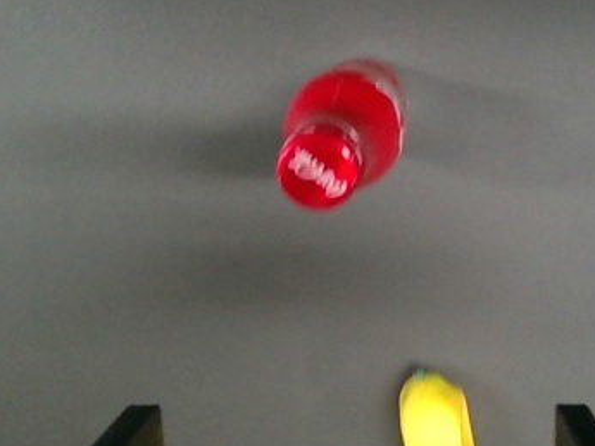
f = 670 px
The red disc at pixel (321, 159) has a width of 26 millimetres.
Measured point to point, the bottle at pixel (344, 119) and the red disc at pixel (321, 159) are 22 millimetres apart.
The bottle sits 225 millimetres from the camera.
